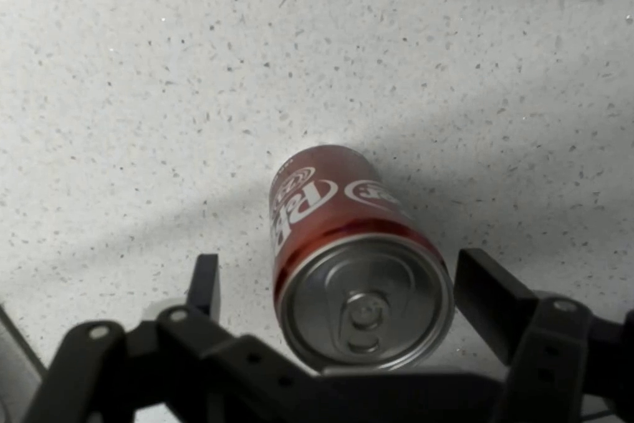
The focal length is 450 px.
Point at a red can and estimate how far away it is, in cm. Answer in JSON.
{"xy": [363, 300], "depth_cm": 14.0}
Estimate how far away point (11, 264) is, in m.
0.255
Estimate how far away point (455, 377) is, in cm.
9.2
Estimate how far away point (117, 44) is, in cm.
20.9
